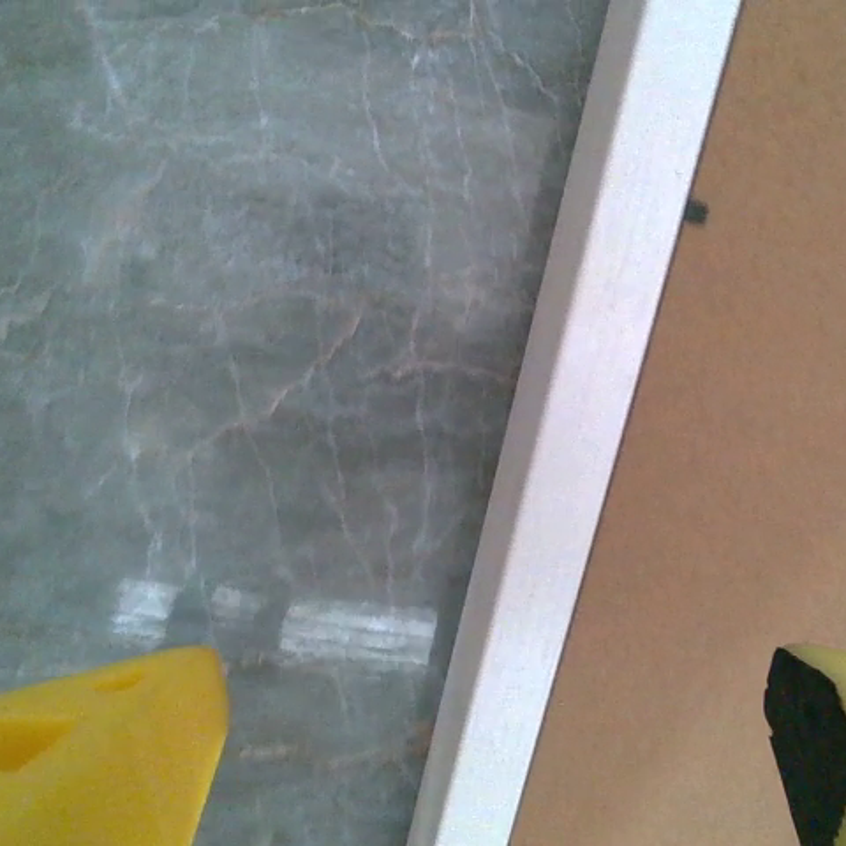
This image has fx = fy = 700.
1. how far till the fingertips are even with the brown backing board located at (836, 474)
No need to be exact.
81 mm
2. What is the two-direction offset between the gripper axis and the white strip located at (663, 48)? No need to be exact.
31 mm to the right and 79 mm up
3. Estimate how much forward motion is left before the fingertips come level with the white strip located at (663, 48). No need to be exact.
78 mm
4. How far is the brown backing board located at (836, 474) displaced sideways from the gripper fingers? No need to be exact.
85 mm to the right
